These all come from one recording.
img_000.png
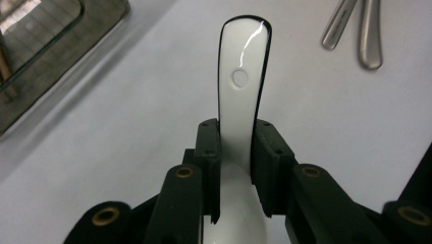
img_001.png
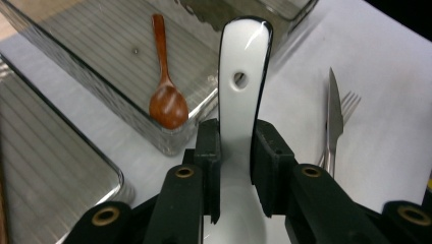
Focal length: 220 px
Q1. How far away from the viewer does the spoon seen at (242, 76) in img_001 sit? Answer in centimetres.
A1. 8.5cm.

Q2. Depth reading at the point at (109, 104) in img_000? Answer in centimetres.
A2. 16.7cm.

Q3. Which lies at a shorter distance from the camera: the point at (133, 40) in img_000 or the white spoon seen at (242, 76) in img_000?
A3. The white spoon seen at (242, 76) in img_000.

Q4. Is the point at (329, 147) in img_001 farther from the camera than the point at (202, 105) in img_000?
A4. Yes.

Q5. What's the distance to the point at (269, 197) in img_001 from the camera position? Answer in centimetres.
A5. 7.7cm.

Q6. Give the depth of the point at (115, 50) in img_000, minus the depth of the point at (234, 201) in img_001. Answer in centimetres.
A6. 8.0cm.

